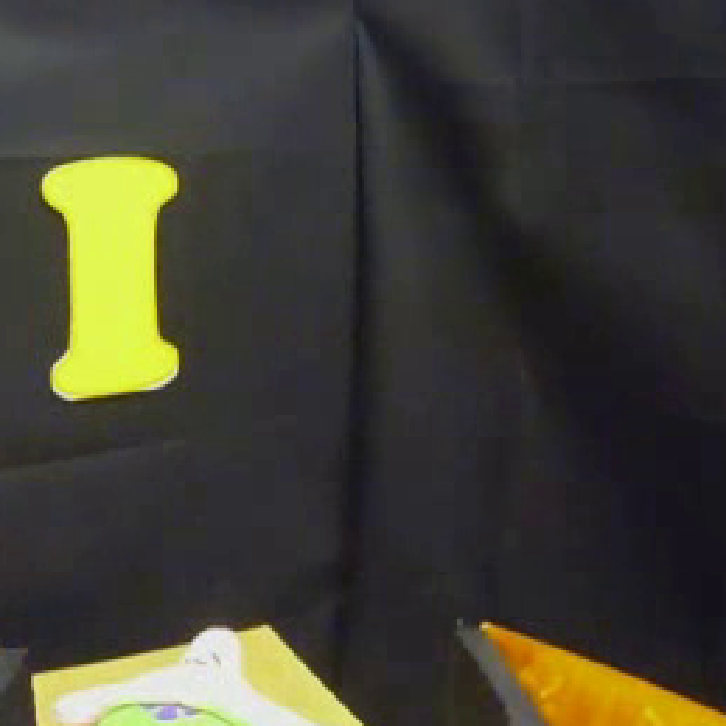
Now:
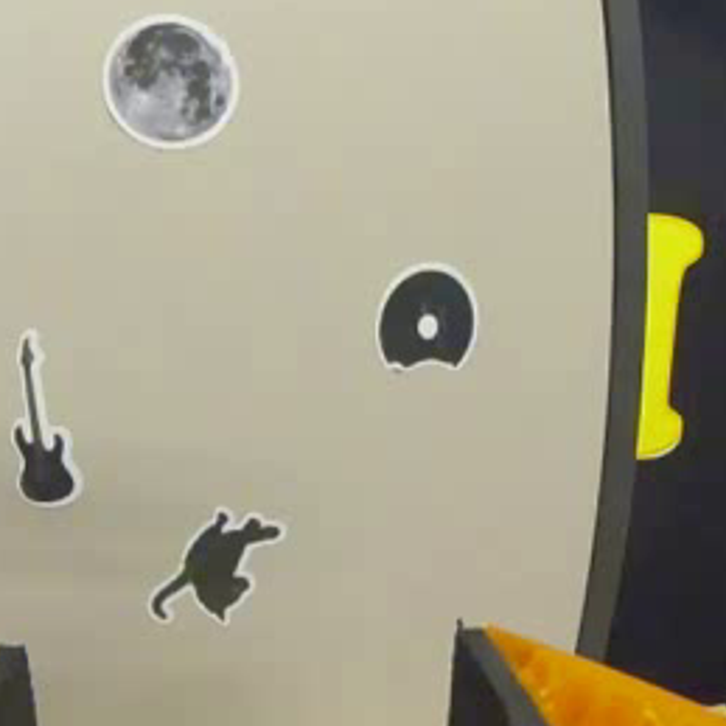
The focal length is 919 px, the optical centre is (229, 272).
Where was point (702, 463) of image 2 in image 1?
[212, 393]
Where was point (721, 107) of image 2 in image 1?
[192, 51]
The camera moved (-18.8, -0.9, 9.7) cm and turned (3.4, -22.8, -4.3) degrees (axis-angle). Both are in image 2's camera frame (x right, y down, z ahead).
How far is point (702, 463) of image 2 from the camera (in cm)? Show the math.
Same point in image 1: (212, 393)
Lens distortion: too large to triangulate
Depth by eye: about 110.6 cm
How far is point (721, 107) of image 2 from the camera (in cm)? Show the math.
Same point in image 1: (192, 51)
Lens distortion: too large to triangulate
Depth by eye: about 105.2 cm
